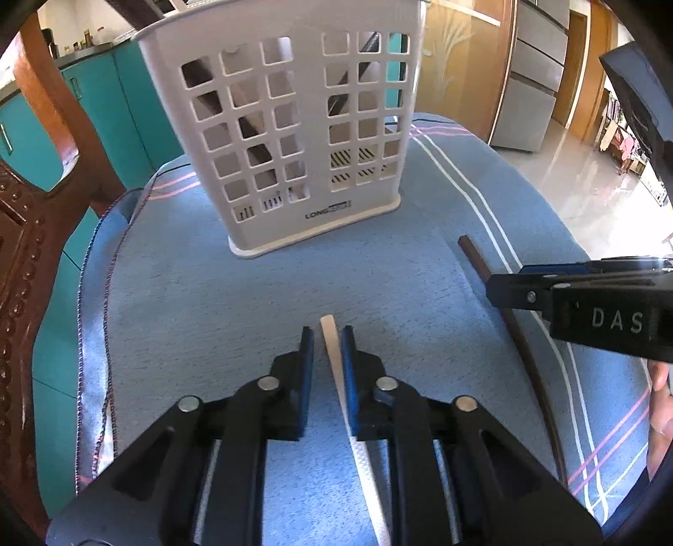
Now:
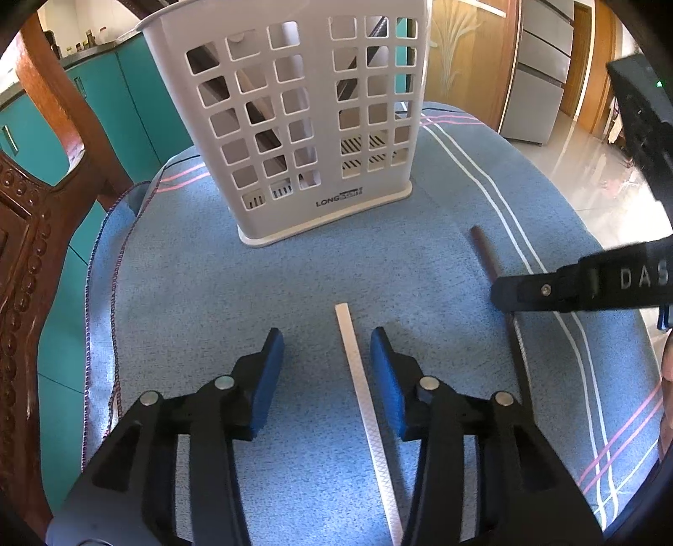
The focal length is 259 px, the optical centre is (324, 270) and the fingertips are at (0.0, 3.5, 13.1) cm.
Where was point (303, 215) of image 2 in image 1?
[293, 227]
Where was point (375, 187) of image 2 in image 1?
[364, 200]
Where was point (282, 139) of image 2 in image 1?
[273, 153]
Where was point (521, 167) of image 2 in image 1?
[509, 178]
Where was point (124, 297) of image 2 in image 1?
[117, 305]
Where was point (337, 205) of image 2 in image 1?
[326, 218]
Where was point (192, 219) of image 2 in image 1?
[183, 228]
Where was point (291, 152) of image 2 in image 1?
[281, 166]
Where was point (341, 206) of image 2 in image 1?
[330, 218]
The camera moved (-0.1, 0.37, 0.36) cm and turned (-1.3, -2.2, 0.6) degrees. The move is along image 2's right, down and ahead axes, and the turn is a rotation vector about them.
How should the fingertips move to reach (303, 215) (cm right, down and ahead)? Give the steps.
Match in image 1: (293, 227)
Lens distortion: small
With the camera's turn undone = (293, 227) rotated by (1.3, 2.2, -0.6) degrees = (302, 221)
Parallax in y = 221 − 215 = 6 px, too small to triangulate
Depth ≈ 16.3 cm
Right of the camera = (x − centre x) × depth / focal length = (303 − 324) × 16.3 / 259 = -1.3 cm
Down from the camera = (y − centre y) × depth / focal length = (215 − 270) × 16.3 / 259 = -3.5 cm
From the fingertips = (right, down, depth) − fingertips = (-1.3, -3.5, 16.3) − (0.0, 3.5, 13.1) = (-1.3, -7.0, 3.2) cm
If I closed now, would that point be between the fingertips? no
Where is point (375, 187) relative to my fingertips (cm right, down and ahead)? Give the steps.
Match in image 1: (364, 200)
Lens distortion: small
With the camera's turn undone = (364, 200) rotated by (1.3, 2.2, -0.6) degrees = (374, 193)
Parallax in y = 193 − 187 = 6 px, too small to triangulate
Depth ≈ 16.6 cm
Right of the camera ≈ 3.4 cm
Down from the camera ≈ -5.6 cm
From the fingertips = (right, down, depth) − fingertips = (3.4, -5.6, 16.6) − (0.0, 3.5, 13.1) = (3.4, -9.1, 3.5) cm
If I closed now, would that point be between the fingertips? no
